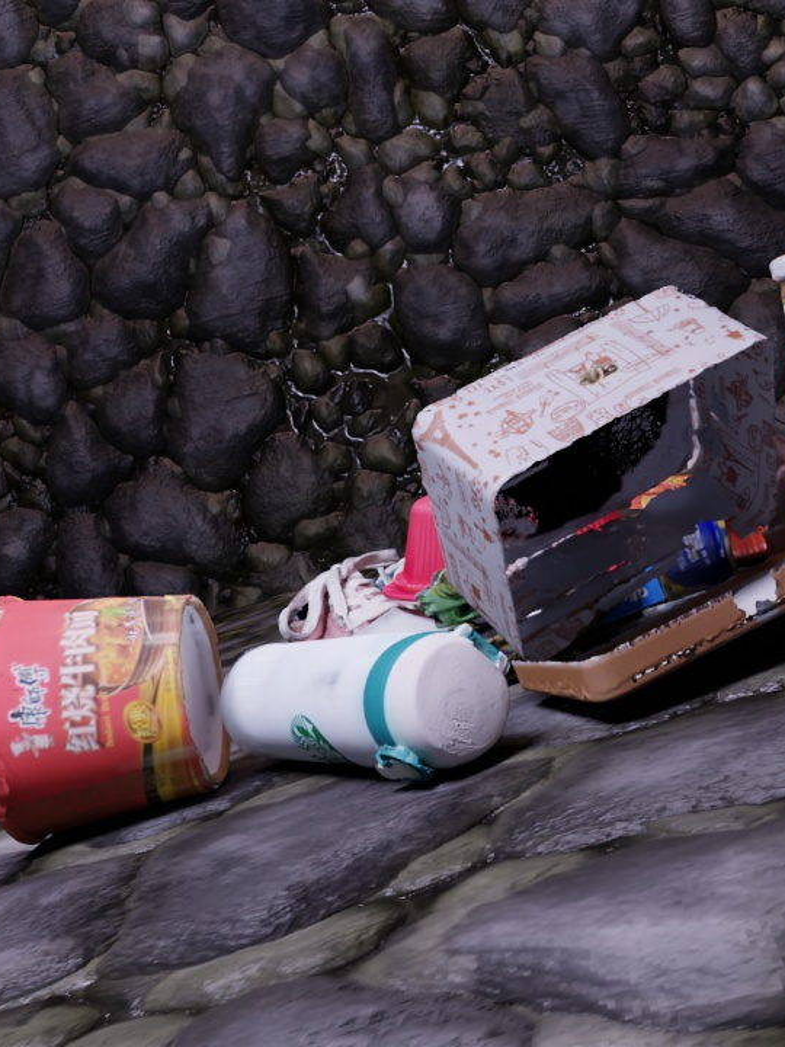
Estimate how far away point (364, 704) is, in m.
0.635
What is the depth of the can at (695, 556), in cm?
88.8
